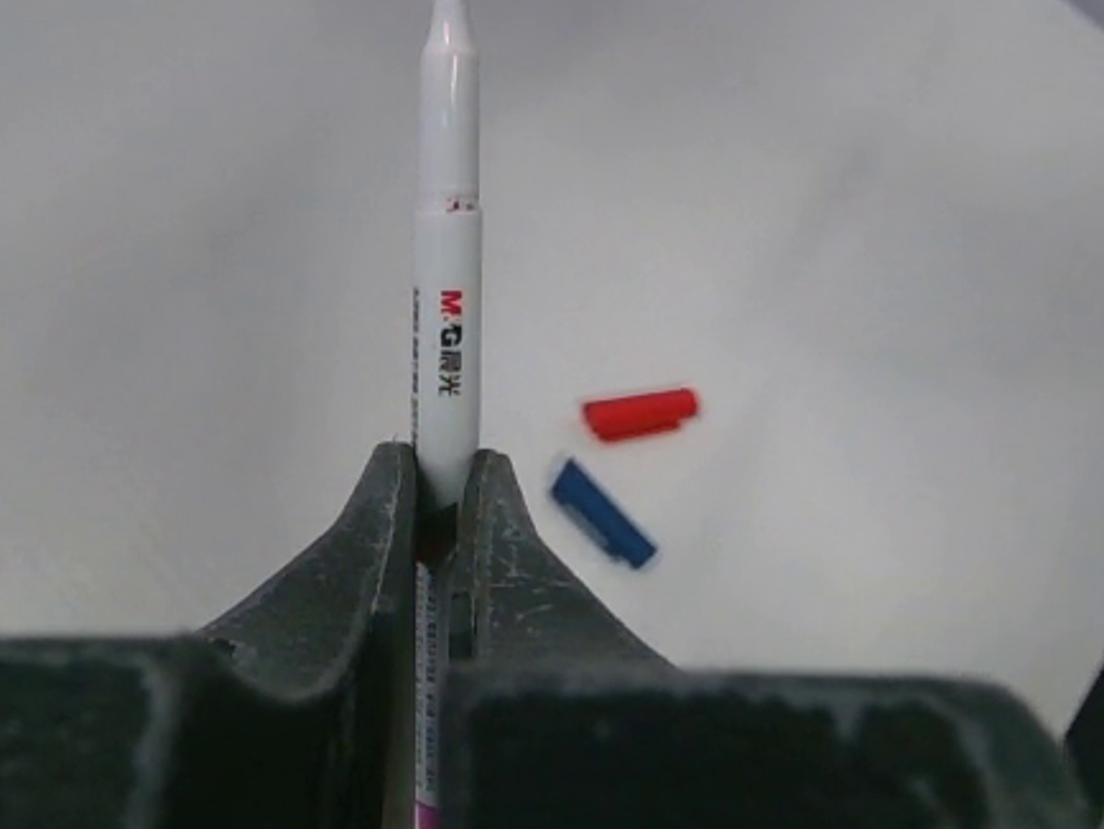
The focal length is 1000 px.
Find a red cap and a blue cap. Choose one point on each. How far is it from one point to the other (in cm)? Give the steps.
Red cap: at (625, 417), depth ≈ 34.3 cm
Blue cap: at (574, 491), depth ≈ 32.8 cm
Offset in the image plane ≈ 3.0 cm
Depth offset = 34.3 − 32.8 = 1.5 cm
Distance = √(offset in the image plane² + depth offset²) = √(3.0² + 1.5²) = 3.4 cm
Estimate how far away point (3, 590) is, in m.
0.283
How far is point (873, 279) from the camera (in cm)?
40.7
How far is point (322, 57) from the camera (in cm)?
39.2
